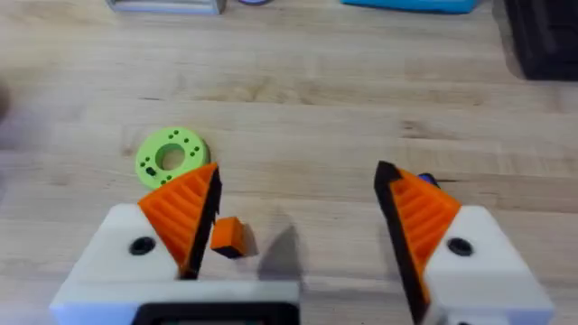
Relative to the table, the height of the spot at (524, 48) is 3 centimeters.
